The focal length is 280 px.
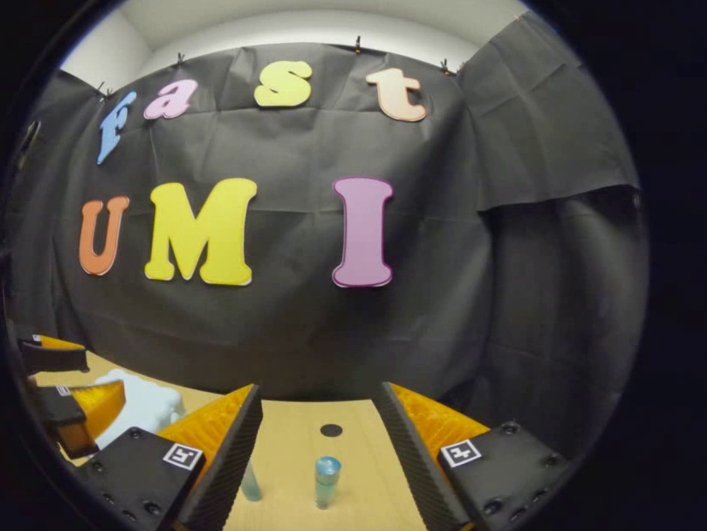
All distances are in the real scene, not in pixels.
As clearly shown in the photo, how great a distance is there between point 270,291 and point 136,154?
736 millimetres

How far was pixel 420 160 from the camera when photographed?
31.96 inches

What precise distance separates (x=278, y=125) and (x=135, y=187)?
0.53 meters

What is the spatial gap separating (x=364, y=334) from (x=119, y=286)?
0.83 metres

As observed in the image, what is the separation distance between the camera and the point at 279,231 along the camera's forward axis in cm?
75.9

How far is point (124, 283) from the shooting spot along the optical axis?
0.69m

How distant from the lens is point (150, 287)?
70.7 cm

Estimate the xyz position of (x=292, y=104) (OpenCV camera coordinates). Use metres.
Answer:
(-0.173, -0.601, 0.763)

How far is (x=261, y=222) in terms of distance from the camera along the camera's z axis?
75.0cm

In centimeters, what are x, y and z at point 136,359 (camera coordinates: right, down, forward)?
(-73.5, 35.6, 69.8)

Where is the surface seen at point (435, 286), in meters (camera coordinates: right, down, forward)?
(0.254, 0.066, 0.838)

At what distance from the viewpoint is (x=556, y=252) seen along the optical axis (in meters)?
0.66

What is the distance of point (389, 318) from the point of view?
81.0 centimetres

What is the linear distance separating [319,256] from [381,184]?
0.30 meters

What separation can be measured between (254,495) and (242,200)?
82.1cm

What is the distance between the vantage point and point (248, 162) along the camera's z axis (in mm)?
739

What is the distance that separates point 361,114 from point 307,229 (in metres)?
0.47

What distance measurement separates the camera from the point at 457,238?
85.6 centimetres
